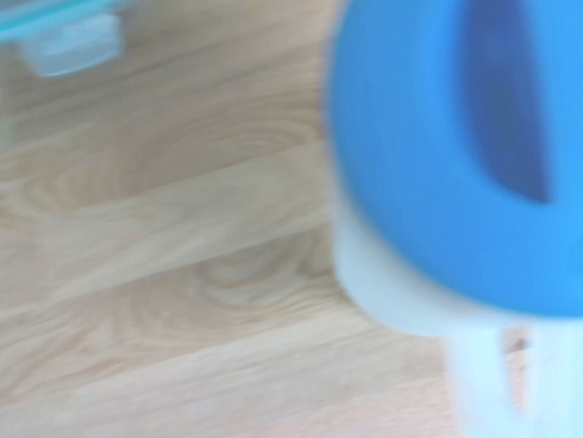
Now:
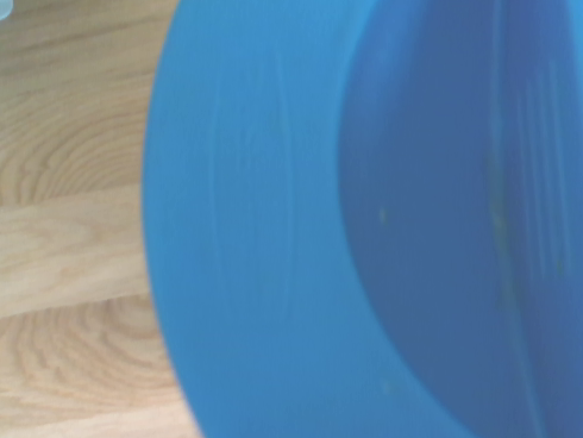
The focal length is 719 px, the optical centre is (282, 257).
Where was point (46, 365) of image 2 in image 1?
[159, 316]
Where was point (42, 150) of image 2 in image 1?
[138, 154]
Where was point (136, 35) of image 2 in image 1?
[201, 59]
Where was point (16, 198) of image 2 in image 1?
[122, 192]
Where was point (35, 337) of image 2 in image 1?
[148, 296]
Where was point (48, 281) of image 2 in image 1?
[153, 252]
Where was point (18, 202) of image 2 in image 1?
[124, 195]
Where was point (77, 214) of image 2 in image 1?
[170, 199]
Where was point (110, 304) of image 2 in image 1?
[202, 264]
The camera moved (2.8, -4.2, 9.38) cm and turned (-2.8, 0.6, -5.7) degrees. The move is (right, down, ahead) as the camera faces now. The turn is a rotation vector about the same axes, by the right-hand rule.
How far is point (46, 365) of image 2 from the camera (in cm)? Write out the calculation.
In image 1: (159, 316)
Lens distortion: small
Without the rotation = (159, 316) rotated by (2.8, -0.6, 5.7) degrees = (148, 268)
Parallax in x = 148 - 46 = 102 px
Pixels from centre = 148 - 282 = -134 px
Depth = (focal length · move right - pixels from centre · move ahead) / parallax = (719 · 2.8 - (-134) · 9.38) / 102 = (2013.2 - (-1256.92)) / 102 = 3270.12 / 102 = 32.1 cm
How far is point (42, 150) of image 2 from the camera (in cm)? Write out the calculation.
In image 1: (138, 154)
Lens distortion: small
Without the rotation = (138, 154) rotated by (2.8, -0.6, 5.7) degrees = (142, 103)
Parallax in x = 142 - 42 = 100 px
Pixels from centre = 142 - 282 = -140 px
Depth = (focal length · move right - pixels from centre · move ahead) / parallax = (719 · 2.8 - (-140) · 9.38) / 100 = (2013.2 - (-1313.2)) / 100 = 3326.4 / 100 = 33.3 cm
